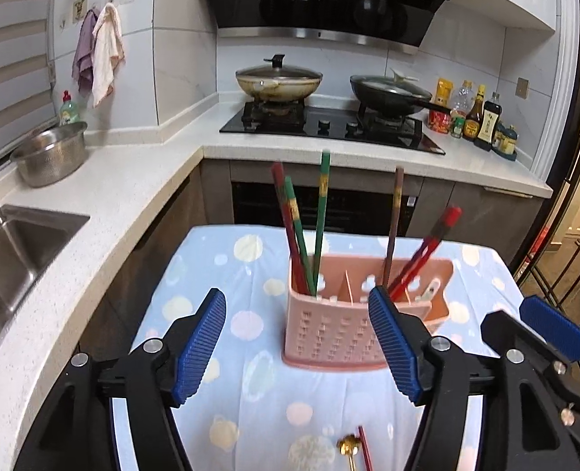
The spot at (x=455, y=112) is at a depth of 1.001 meters.
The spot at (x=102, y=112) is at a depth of 0.658 meters.
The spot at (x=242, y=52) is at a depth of 1.027 meters.
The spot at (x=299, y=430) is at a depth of 0.251 meters.
